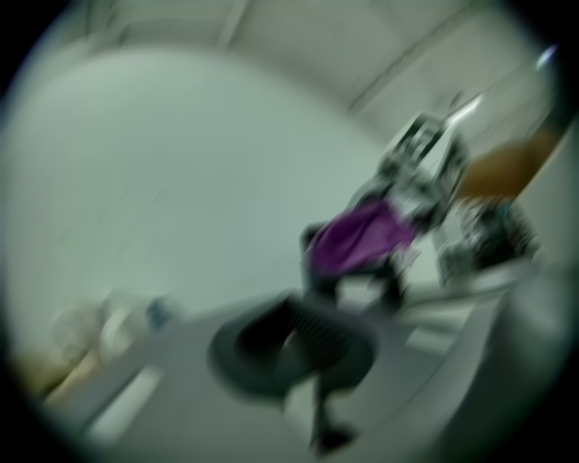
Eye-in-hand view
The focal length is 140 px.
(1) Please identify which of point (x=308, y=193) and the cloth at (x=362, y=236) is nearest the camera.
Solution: the cloth at (x=362, y=236)
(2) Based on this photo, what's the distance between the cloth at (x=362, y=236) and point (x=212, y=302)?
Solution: 22.2 cm
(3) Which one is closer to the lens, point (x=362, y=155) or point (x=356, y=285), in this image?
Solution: point (x=356, y=285)
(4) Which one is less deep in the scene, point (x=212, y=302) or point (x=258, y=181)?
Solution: point (x=212, y=302)
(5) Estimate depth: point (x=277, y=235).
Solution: 26.9 cm
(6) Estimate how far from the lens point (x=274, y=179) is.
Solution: 31.2 cm
